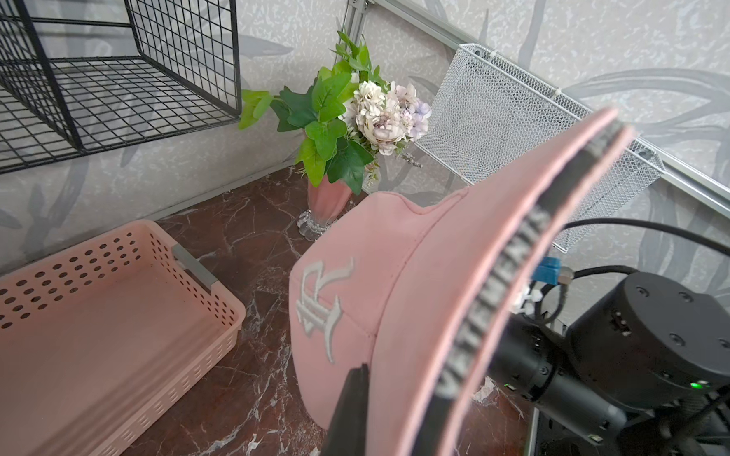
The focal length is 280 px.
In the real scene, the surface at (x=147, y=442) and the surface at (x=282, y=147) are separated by 57 cm, point to point.
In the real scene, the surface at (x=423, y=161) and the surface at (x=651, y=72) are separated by 42 cm, point to point.
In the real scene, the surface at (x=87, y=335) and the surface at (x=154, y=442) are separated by 16 cm, point to point.
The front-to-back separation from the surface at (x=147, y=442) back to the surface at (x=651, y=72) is 9 cm.
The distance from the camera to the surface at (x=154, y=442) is 33 cm.
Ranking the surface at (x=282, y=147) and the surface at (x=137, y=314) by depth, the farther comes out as the surface at (x=282, y=147).
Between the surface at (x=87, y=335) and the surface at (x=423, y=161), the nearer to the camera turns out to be the surface at (x=87, y=335).
